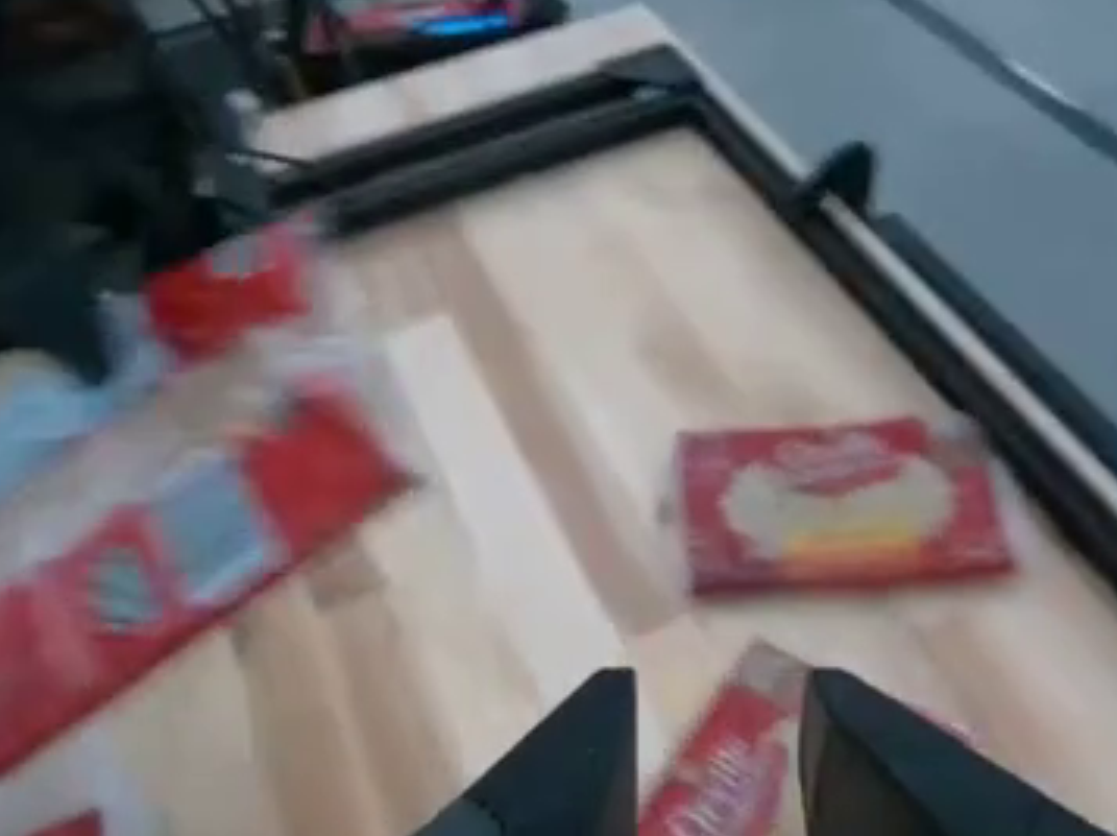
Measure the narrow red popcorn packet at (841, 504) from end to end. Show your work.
True span ≈ 15.9 cm
Endpoints: (684, 515), (993, 494)
Apparent span = √((993 − 684)² + (515 − 494)²) = 310 px
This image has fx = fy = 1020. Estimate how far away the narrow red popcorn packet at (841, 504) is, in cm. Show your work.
Depth = focal length × true span ÷ apparent span = 1020 × 15.9 ÷ 310 = 52.3 cm
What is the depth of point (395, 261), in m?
0.701
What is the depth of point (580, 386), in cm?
61.2
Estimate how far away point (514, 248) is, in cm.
70.0
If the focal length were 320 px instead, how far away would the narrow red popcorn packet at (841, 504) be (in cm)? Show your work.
Depth = focal length × true span ÷ apparent span = 320 × 15.9 ÷ 310 = 16.4 cm
